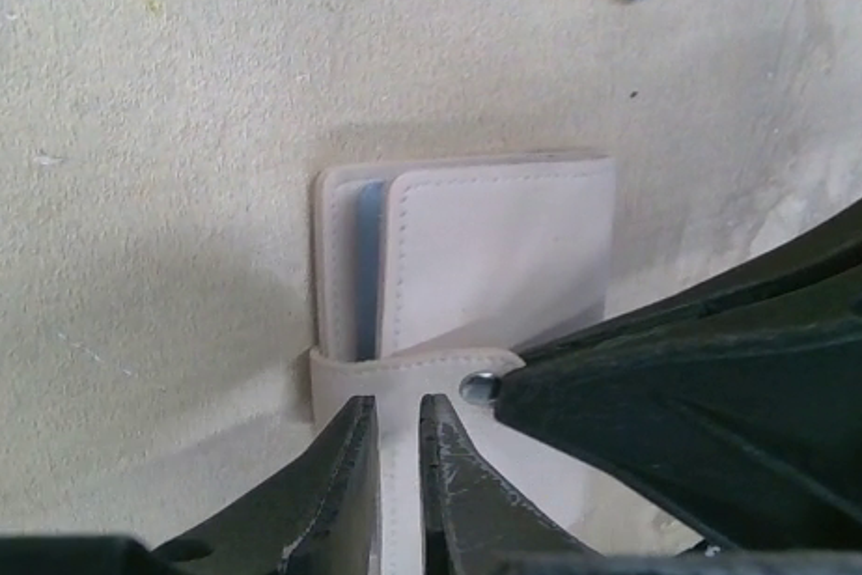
How far would the fingers have to move in a straight line to touch the card holder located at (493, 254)?
[a] 4.3 cm [b] 7.9 cm
Answer:
a
